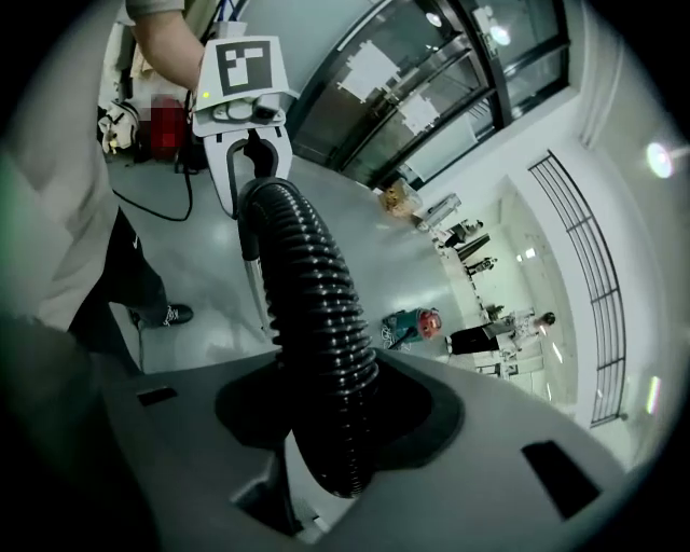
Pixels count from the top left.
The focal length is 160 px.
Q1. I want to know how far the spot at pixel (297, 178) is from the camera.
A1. Roughly 66.3 inches from the viewpoint.

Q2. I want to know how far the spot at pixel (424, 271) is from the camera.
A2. Roughly 108.9 inches from the viewpoint.

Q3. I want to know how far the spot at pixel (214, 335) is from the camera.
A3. Roughly 28.9 inches from the viewpoint.

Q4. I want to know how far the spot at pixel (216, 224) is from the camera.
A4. Roughly 38.3 inches from the viewpoint.

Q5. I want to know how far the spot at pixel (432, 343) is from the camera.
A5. Roughly 79.1 inches from the viewpoint.

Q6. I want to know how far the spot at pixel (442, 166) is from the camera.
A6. Roughly 98.3 inches from the viewpoint.

